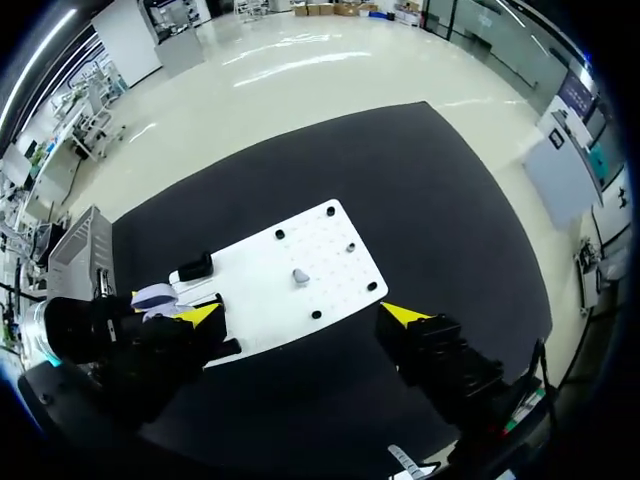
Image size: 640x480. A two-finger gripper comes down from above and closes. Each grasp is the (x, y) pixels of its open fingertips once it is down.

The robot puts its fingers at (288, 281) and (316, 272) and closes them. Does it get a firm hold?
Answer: Yes

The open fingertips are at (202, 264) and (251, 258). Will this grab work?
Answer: No

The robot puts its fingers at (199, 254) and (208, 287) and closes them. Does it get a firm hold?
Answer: Yes

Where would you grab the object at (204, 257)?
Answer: [[196, 257], [205, 286]]

